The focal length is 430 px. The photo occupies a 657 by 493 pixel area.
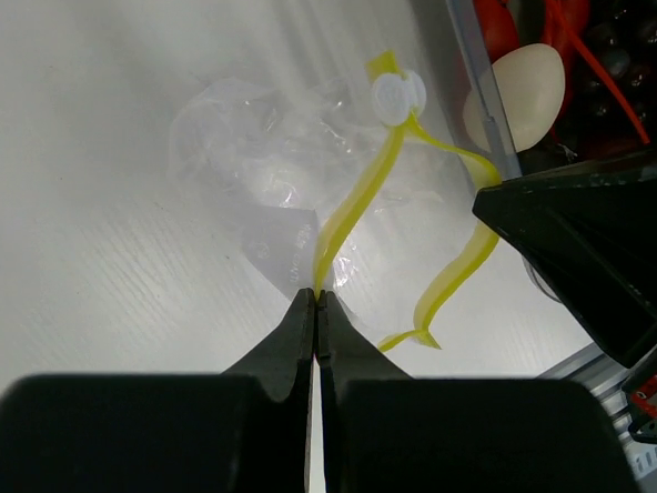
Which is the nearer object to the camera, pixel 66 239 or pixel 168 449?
pixel 168 449

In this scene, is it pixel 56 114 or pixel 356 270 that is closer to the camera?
pixel 56 114

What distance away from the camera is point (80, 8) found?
0.220 meters

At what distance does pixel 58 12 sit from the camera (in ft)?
0.716

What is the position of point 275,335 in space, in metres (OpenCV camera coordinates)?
(-0.012, 0.021, 0.102)

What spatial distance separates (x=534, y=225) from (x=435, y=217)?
0.139 meters

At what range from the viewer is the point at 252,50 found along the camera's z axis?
244 mm

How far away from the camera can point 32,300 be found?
0.247 meters

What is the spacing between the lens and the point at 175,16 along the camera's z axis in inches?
9.10

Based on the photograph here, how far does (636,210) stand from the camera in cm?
12.3

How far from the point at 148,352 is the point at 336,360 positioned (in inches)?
8.71

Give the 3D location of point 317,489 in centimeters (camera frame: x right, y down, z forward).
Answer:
(-0.2, 5.2, 9.2)

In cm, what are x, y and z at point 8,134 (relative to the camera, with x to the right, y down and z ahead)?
(-16.9, -5.9, 22.5)

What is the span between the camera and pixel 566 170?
6.00 inches

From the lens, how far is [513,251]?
318 millimetres

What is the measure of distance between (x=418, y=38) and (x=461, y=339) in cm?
21.1

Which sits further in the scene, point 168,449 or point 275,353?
point 275,353

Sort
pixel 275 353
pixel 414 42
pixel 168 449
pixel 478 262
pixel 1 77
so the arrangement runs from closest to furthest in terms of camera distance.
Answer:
pixel 168 449
pixel 275 353
pixel 1 77
pixel 414 42
pixel 478 262

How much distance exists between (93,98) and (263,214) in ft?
0.366

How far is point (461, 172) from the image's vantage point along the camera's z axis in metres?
0.291

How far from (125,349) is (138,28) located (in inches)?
7.32

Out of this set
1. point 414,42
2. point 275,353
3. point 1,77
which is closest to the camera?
point 275,353

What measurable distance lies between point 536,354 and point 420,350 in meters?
0.104
